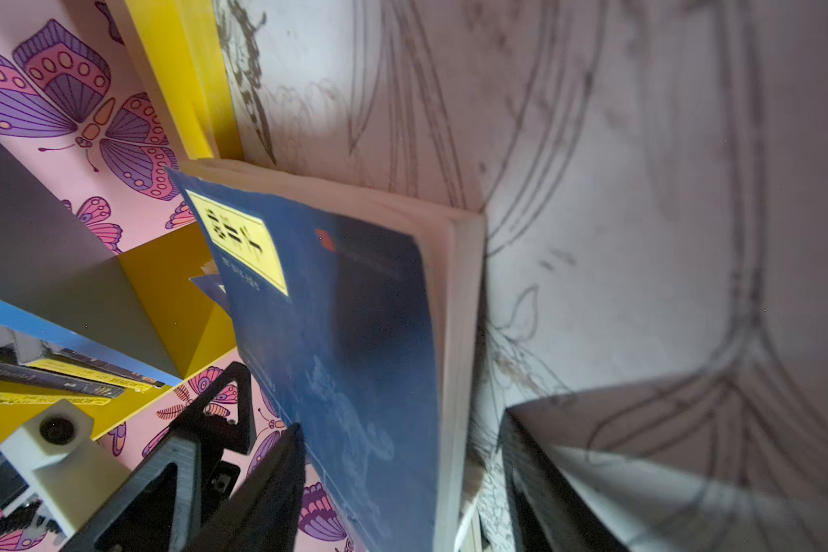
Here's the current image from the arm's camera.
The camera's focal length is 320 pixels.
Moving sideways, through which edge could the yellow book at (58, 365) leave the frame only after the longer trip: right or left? right
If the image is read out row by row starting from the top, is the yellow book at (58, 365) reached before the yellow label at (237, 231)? no
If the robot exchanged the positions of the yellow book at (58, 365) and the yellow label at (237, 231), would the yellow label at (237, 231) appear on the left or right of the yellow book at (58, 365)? left
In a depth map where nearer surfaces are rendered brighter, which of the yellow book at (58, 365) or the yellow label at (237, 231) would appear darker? the yellow book
